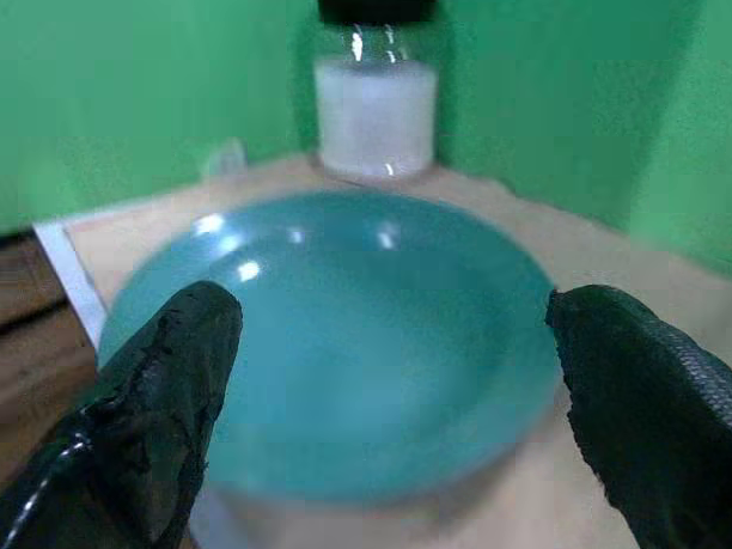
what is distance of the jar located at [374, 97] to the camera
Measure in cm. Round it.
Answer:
38
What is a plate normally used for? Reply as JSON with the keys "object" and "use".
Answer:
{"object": "plate", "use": "holding and serving food"}
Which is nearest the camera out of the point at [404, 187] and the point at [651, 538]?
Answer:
point at [651, 538]
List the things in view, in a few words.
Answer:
Teal plate, dark-lidded jar, gripper fingers
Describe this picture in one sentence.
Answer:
Two dark gripper fingers reach toward an empty teal plate on a light brown surface, with a dark-lidded jar of something white behind it against a green backdrop.
